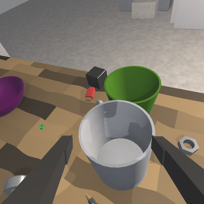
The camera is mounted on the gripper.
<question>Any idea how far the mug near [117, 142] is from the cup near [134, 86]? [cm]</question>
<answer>Roughly 11.5 centimetres.</answer>
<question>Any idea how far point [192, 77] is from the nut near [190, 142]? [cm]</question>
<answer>Roughly 124.5 centimetres.</answer>
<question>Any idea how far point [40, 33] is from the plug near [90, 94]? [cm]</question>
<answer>Roughly 265.3 centimetres.</answer>
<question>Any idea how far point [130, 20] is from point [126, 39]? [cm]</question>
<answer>Roughly 60.6 centimetres.</answer>
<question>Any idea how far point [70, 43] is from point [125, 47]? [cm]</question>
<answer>Roughly 80.8 centimetres.</answer>
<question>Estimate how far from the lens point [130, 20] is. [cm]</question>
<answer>Approximately 228.1 centimetres.</answer>
